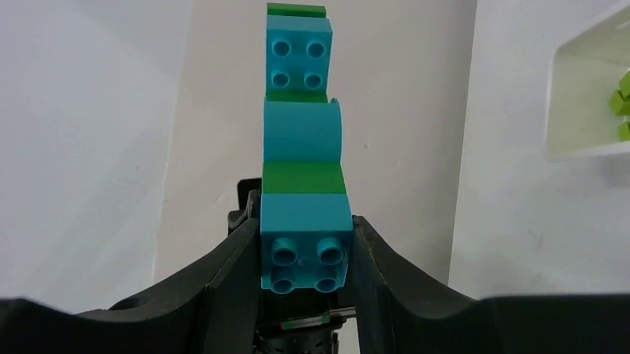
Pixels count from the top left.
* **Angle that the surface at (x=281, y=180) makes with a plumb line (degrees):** 3
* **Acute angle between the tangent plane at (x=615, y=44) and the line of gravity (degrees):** 6
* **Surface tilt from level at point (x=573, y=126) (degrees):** 82
